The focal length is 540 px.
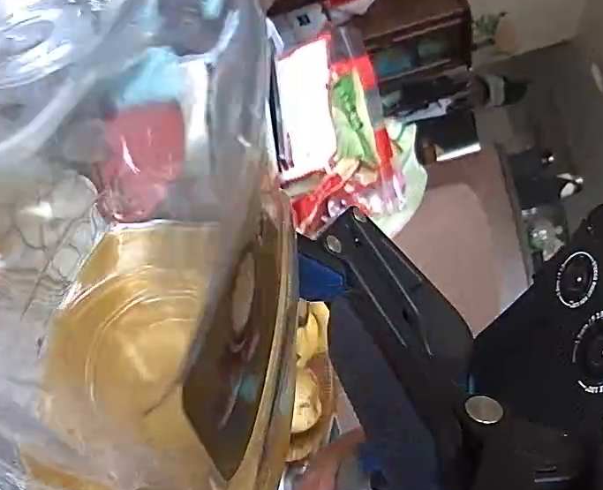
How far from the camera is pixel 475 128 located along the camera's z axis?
12.375ft

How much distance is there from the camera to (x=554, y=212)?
2210 mm

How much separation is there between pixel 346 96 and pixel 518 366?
70.6 centimetres

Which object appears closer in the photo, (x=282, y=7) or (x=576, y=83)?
(x=282, y=7)

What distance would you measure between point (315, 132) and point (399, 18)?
2079mm

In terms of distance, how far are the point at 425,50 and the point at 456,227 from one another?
126.1 cm

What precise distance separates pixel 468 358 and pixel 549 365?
1.18 inches

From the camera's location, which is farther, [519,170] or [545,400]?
[519,170]

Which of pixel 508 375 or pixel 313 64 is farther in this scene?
pixel 313 64

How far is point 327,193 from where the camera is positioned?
2.219 feet

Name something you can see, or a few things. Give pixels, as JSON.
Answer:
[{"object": "clear plastic jar", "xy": [51, 147]}]

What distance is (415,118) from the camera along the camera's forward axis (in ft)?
10.924

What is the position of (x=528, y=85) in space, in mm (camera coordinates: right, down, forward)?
(1809, -1104, 3822)

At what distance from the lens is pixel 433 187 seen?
6.756ft

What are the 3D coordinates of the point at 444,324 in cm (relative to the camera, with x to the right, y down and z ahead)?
(5.1, 2.8, 18.5)

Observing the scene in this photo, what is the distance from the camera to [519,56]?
3828 mm

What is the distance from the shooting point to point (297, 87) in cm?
72.5

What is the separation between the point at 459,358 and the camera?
0.590 feet
